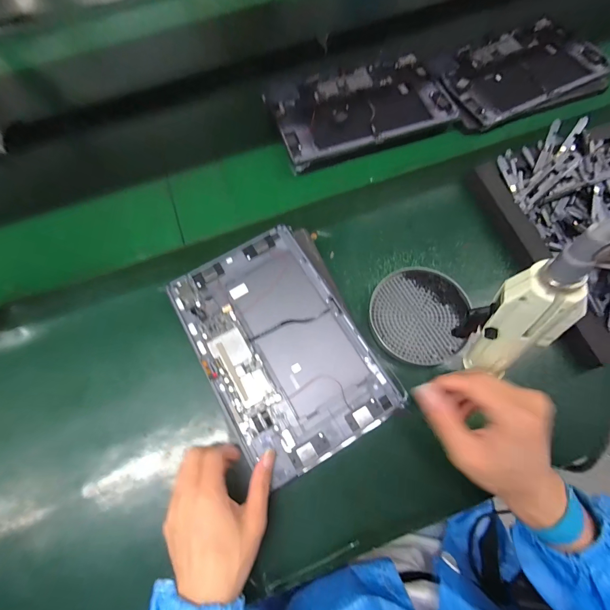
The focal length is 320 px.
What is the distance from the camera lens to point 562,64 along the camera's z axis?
0.50m

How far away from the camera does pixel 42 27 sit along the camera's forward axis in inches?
26.14

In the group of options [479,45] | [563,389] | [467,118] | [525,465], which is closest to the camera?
[525,465]

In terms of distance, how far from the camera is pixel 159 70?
30.82 inches

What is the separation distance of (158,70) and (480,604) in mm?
1132

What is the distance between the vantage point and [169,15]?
75.1cm

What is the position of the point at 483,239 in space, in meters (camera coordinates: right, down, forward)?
(0.227, -0.084, 0.402)

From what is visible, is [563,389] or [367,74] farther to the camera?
[367,74]

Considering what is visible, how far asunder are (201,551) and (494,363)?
283mm

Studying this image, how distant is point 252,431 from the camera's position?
1.067ft

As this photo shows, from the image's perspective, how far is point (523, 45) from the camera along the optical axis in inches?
20.30

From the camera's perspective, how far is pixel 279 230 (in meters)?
0.40

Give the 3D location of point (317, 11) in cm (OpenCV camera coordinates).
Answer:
(3.1, -73.5, 79.0)

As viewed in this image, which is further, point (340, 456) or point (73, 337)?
point (73, 337)

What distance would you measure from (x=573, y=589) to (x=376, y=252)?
350mm

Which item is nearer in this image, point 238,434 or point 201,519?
point 201,519

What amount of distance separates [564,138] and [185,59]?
2.753ft

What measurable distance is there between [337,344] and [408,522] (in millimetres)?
189

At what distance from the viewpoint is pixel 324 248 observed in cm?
41.2

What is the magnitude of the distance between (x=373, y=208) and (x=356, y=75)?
244 mm

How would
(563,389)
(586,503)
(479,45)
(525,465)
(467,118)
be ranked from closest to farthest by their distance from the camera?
(525,465), (586,503), (563,389), (467,118), (479,45)

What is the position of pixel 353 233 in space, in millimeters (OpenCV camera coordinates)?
(64, -94, 415)

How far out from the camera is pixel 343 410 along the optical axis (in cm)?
33.1
